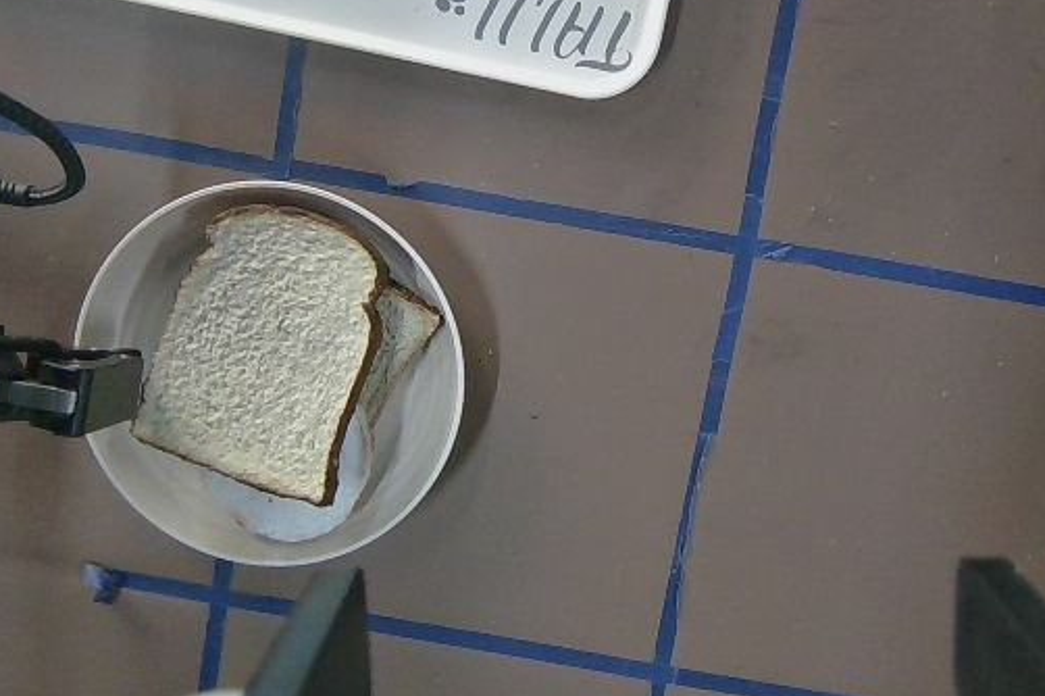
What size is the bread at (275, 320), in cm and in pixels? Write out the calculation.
Real size: about 13.2 cm
Edge pixels: (228, 473), (308, 214)
Size in pixels = sqrt((308 - 228)^2 + (473 - 214)^2) = 271 px
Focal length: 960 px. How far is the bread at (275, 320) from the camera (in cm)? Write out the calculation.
Distance = focal length * real size / size in pixels = 960 * 13.2 / 271 = 46.8 cm
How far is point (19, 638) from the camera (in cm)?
53.2
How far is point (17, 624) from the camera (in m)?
0.531
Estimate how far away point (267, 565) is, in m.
0.499
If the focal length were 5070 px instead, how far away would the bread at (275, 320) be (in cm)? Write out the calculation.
Distance = focal length * real size / size in pixels = 5070 * 13.2 / 271 = 247.0 cm
